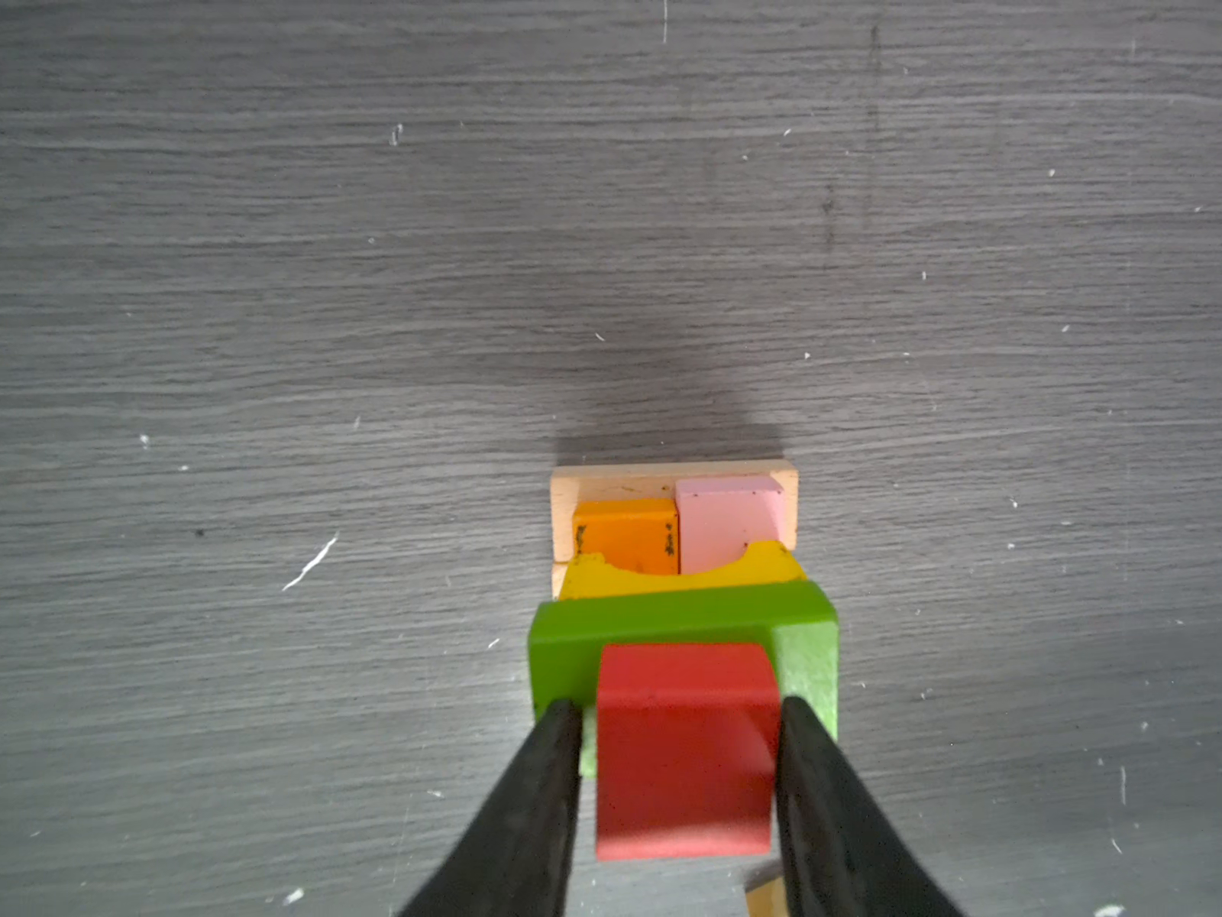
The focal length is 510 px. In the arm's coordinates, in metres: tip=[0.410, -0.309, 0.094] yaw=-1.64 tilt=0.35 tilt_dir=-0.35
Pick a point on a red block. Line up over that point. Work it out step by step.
Red block: pixel (686, 746)
Where the gripper would land: (667, 734)
Gap right in the picture ≈ 0.002 m
Gap up in the picture ≈ 0.006 m (measured parallel to the ground, though from here the point appears below the landing spot)
Picture right, in the arm's axes = (cos(yaw), sin(yaw)) = (cos(-1.64), sin(-1.64)) = (-0.069, -0.998)
Picture up, in the arm's axes = (-sin(yaw), cos(yaw)) = (0.998, -0.069)
Move = gap right × picture right + gap up × picture up = 0.002 × (-0.069, -0.998) + 0.006 × (0.998, -0.069) = (0.006, -0.002) m
Goal = tip + move = (0.410, -0.309) + (0.006, -0.002) = (0.416, -0.311) m
Distance to move = √(0.006² + (-0.002)²) = 0.006 m
Already lined up (within 0.02 m)? 0.006 < 0.02, so yes
